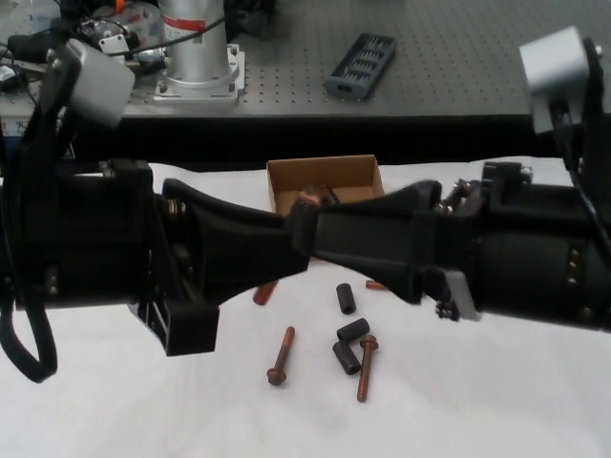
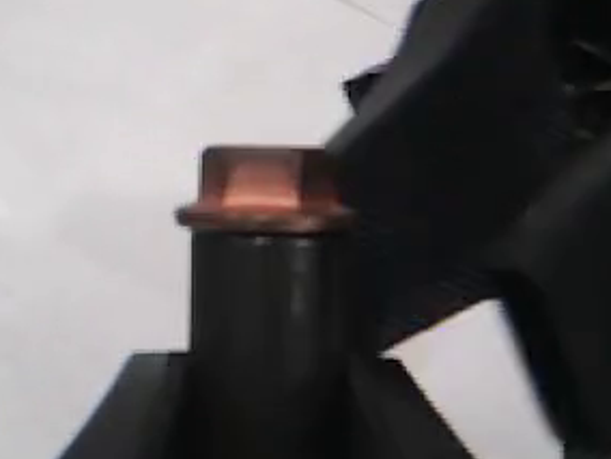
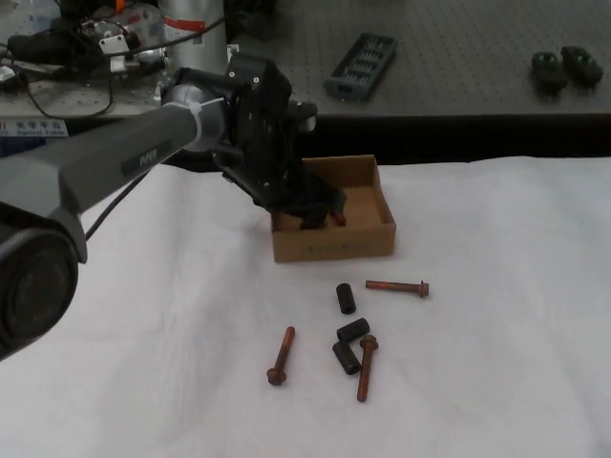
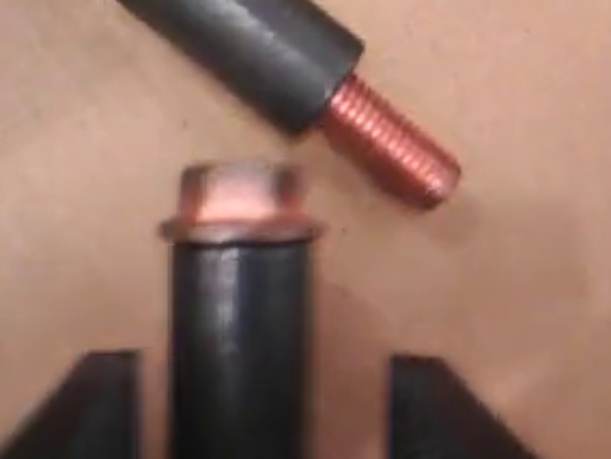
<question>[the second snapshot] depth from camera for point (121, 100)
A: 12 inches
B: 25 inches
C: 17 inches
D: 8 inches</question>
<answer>B</answer>
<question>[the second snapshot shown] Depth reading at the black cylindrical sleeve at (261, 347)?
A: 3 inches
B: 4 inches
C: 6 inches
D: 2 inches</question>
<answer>B</answer>
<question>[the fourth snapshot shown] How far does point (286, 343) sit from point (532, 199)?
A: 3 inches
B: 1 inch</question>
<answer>A</answer>
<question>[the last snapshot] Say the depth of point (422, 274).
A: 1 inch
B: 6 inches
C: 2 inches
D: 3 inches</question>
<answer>B</answer>
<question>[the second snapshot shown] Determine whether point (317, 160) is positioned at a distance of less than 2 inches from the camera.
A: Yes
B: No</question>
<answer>B</answer>
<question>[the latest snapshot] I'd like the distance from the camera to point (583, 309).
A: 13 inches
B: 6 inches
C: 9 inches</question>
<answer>B</answer>
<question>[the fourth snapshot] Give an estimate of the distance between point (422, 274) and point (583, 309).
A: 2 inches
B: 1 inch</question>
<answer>B</answer>
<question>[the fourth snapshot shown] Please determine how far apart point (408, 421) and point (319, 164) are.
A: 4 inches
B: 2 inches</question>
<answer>B</answer>
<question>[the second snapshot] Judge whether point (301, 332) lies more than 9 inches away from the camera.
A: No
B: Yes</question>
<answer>A</answer>
